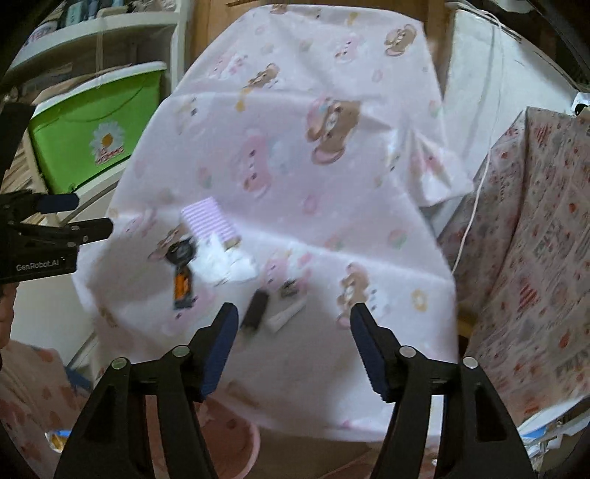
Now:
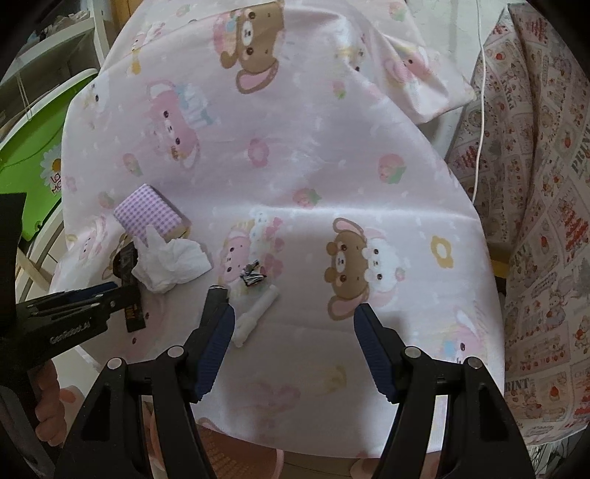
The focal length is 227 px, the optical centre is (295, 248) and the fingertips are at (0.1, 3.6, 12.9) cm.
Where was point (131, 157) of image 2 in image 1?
[207, 172]
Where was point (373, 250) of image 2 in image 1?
[372, 290]
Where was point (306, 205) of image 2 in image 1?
[332, 249]
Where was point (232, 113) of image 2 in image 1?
[303, 172]
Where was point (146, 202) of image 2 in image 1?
[211, 212]
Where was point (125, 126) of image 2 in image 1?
[213, 146]
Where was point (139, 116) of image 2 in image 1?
[229, 145]
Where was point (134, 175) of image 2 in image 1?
[202, 186]
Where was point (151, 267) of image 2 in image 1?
[209, 264]
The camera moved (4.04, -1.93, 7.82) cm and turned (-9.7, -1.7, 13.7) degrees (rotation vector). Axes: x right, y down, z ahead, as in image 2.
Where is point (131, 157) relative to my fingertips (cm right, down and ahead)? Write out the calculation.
Match in image 1: (207, 172)
Lens distortion: too large to triangulate
Depth by eye ≈ 18.1 cm
Right of the camera ≈ -17.4 cm
Down from the camera ≈ -9.7 cm
From the fingertips = (right, down, depth) − fingertips = (-17.4, -9.7, 18.1) − (0.1, 3.6, 12.9) = (-17.5, -13.3, 5.2) cm
Is that point where the fingertips would close? no
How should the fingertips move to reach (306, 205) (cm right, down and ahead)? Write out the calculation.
Match in image 1: (332, 249)
Lens distortion: small
Corrected for the turn = (332, 249) rotated by (9.7, 1.7, -13.7) degrees = (334, 201)
Shift in x = 334 − 306 = 28 px
Pixels from centre = 334 − 295 = 39 px
Depth = (focal length × move right − pixels from centre × move ahead) ÷ shift = (227 × 4.04 − 39 × 7.82) ÷ 28 = (917.08 − 304.98) ÷ 28 = 612.1 ÷ 28 = 21.9 cm
Right of the camera = (x − centre x) × depth ÷ focal length = (306 − 295) × 21.9 ÷ 227 = 1.1 cm
Down from the camera = (y − centre y) × depth ÷ focal length = (205 − 248) × 21.9 ÷ 227 = -4.1 cm
From the fingertips = (right, down, depth) − fingertips = (1.1, -4.1, 21.9) − (0.1, 3.6, 12.9) = (1.0, -7.7, 9.0) cm
Is that point where the fingertips would close? no
